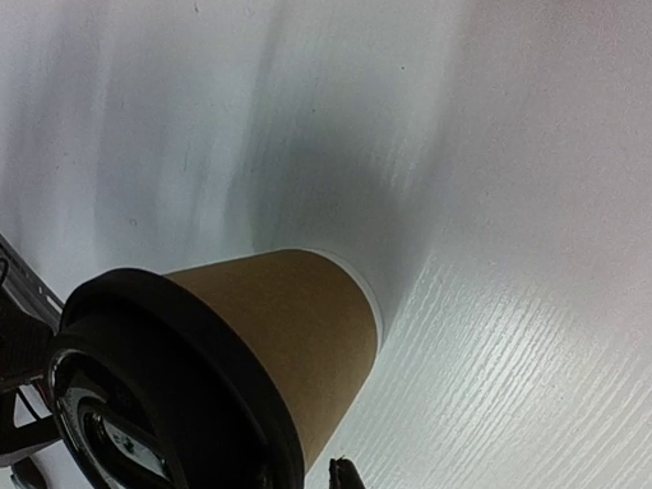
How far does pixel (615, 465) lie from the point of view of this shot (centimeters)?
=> 13.1
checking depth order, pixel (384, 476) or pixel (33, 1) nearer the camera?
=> pixel (384, 476)
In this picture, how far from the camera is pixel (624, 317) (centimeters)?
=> 12.4
